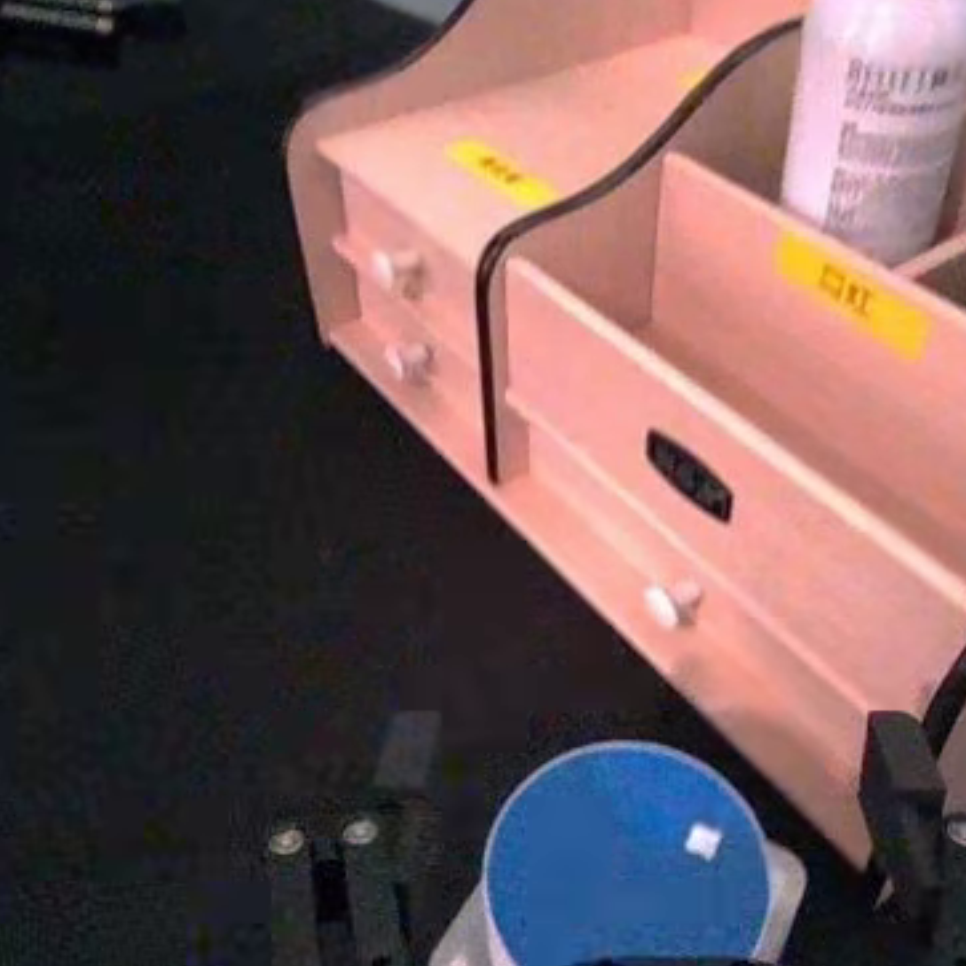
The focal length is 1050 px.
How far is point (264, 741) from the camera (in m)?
0.28
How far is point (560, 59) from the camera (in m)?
0.40
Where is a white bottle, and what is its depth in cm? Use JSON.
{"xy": [892, 33], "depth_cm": 24.5}
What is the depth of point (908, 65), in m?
0.25
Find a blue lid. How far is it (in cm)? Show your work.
Location: (592, 871)
Edge pixels: (486, 864), (762, 843)
Apparent size = √((762 − 486)² + (864 − 843)²) = 277 px
True size ≈ 5.1 cm
Distance = focal length × true size ÷ apparent size = 1050 × 5.1 ÷ 277 = 19.3 cm
